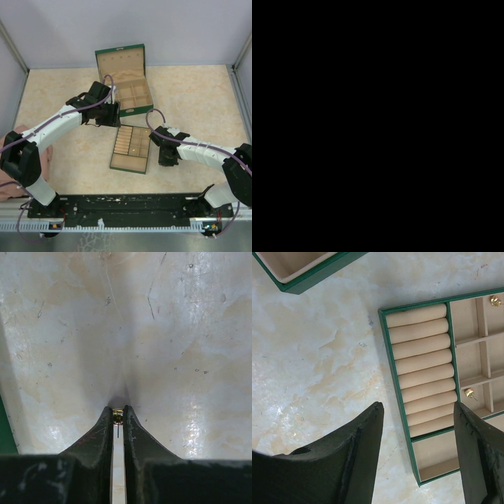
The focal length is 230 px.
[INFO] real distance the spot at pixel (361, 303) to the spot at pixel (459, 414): 6 in
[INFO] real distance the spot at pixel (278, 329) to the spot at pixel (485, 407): 10 in
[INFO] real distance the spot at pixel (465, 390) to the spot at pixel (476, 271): 5 in
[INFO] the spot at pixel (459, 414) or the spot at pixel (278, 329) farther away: the spot at pixel (278, 329)
